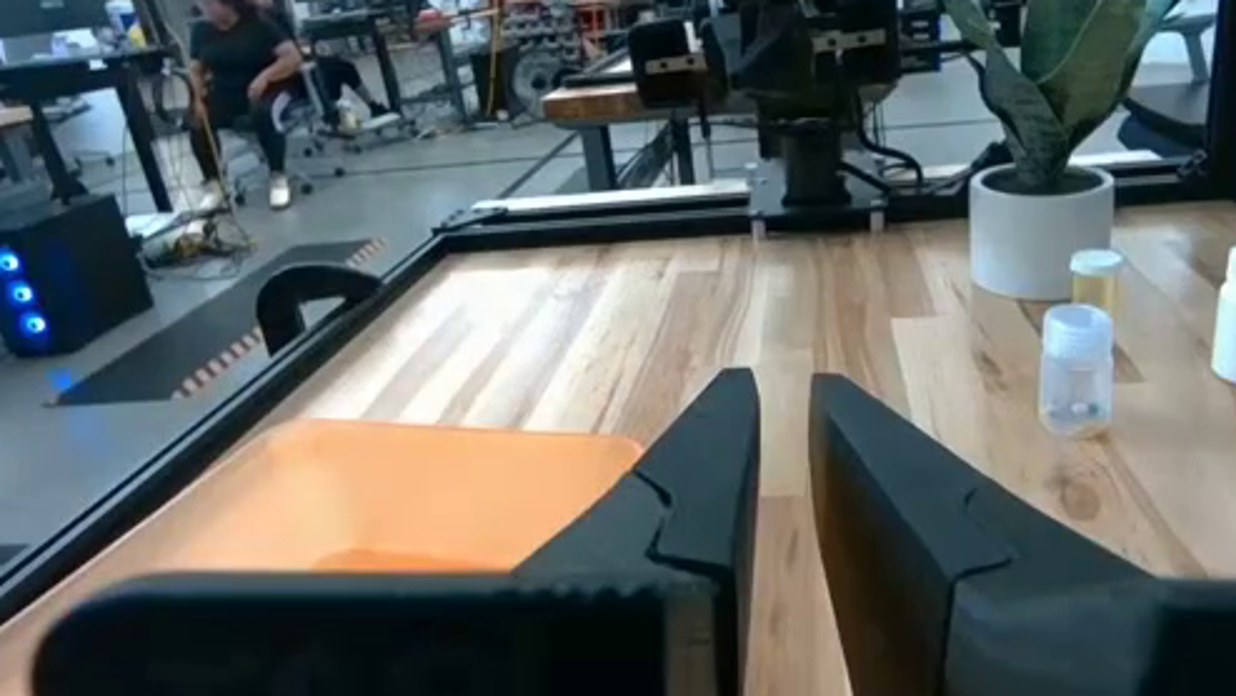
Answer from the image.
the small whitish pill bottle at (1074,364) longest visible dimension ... 2.7 inches
